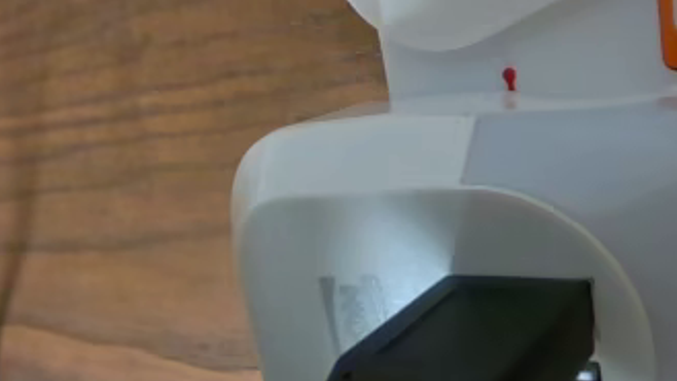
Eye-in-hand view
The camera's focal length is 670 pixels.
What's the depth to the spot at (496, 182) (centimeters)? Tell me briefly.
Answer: Roughly 7 cm from the viewpoint.
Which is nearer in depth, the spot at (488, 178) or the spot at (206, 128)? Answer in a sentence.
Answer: It looks like the spot at (488, 178) is nearer.
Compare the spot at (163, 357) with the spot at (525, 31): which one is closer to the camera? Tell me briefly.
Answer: Should be the spot at (525, 31).
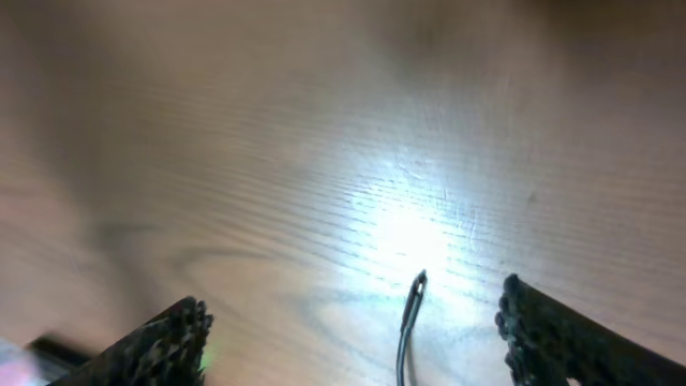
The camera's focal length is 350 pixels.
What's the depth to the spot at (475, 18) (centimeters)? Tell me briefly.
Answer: Roughly 15 cm from the viewpoint.
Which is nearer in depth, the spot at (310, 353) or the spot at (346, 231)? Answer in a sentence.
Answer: It looks like the spot at (346, 231) is nearer.
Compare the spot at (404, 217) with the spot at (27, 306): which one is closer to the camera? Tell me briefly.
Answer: Should be the spot at (404, 217).
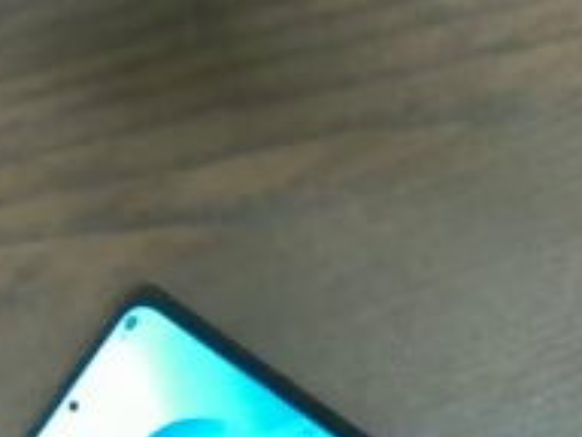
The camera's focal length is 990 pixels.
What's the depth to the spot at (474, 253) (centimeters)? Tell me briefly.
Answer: Roughly 30 cm from the viewpoint.
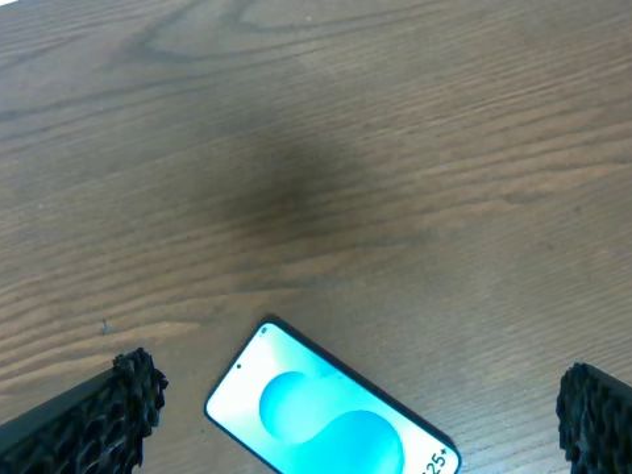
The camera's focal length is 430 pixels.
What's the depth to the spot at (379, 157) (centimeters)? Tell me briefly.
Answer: Roughly 33 cm from the viewpoint.
